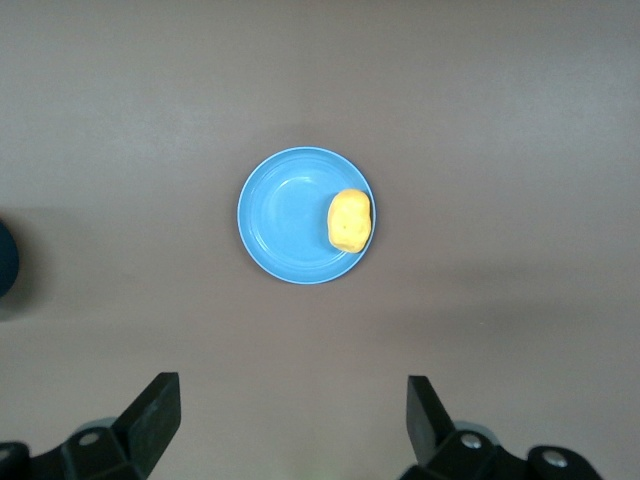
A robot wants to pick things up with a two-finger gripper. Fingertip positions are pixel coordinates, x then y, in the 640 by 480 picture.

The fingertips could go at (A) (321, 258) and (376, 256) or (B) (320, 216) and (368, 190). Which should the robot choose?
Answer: B

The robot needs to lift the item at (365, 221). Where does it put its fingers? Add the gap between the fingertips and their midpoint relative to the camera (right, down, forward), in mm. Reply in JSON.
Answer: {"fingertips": [[321, 220], [376, 220]], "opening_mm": 80, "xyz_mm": [38, -30, 562]}

